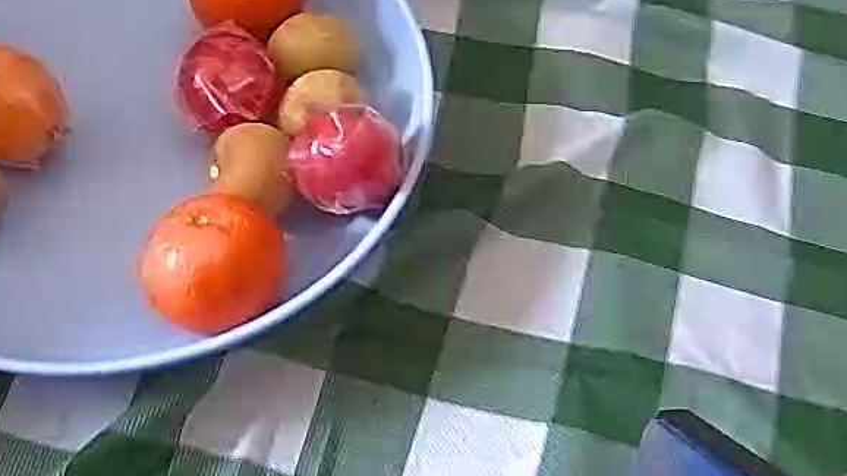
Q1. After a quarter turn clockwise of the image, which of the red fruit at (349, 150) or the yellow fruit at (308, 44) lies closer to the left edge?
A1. The red fruit

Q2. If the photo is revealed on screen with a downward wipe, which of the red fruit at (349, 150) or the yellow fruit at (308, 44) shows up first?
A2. The yellow fruit

